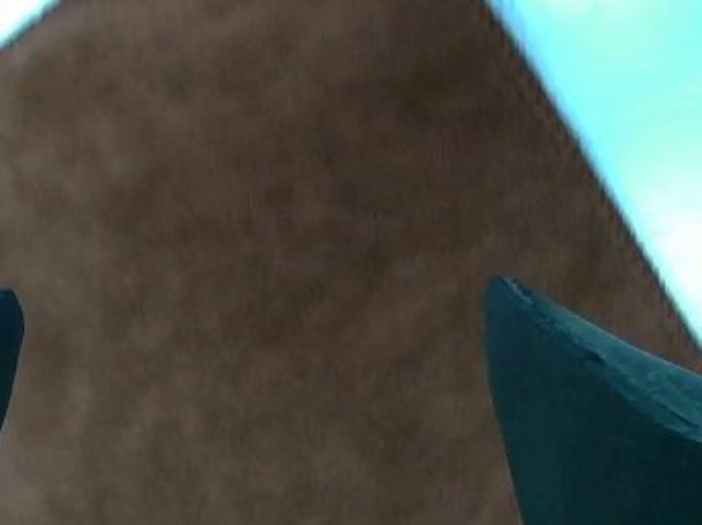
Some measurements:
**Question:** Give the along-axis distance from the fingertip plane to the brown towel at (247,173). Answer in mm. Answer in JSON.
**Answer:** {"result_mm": 76}

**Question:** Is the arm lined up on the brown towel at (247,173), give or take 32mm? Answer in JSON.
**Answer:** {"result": false}

